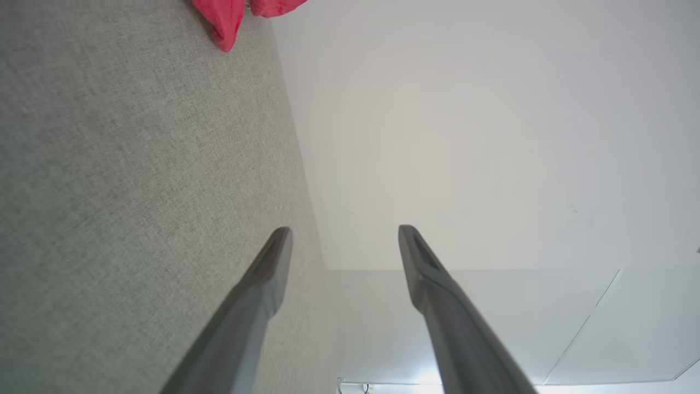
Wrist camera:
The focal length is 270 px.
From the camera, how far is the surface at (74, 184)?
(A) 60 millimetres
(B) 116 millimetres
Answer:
(B) 116 millimetres
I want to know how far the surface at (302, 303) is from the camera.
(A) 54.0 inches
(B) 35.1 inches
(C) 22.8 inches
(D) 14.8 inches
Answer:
(D) 14.8 inches
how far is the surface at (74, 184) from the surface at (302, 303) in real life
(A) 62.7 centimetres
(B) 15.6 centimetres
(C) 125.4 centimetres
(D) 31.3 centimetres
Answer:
(D) 31.3 centimetres
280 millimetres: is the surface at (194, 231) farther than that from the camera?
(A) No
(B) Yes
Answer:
(A) No
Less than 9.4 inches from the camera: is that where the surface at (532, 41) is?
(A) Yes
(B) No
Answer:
(B) No
